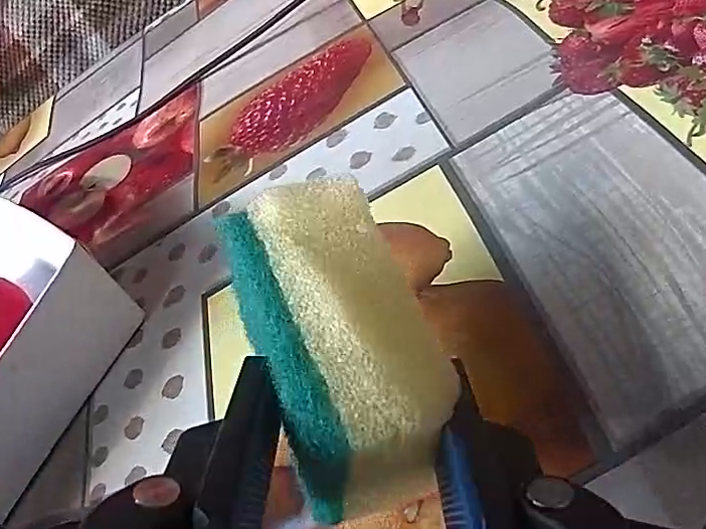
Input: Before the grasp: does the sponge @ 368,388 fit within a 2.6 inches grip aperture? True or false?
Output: True
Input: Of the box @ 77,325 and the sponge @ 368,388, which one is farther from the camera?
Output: The box, by depth.
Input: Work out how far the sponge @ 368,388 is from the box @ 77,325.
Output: Around 5.8 inches.
